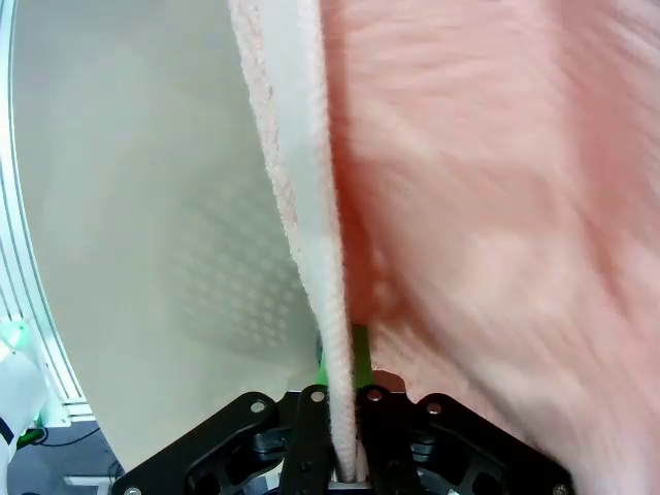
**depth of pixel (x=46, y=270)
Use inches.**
About 14.6 in

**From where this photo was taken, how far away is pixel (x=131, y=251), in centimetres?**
About 40.2 cm

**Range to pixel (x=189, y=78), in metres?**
About 0.366 m

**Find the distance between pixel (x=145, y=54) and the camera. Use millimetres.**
About 341 mm

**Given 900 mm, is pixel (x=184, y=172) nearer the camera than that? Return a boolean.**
True

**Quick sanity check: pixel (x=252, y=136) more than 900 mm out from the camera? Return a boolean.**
False

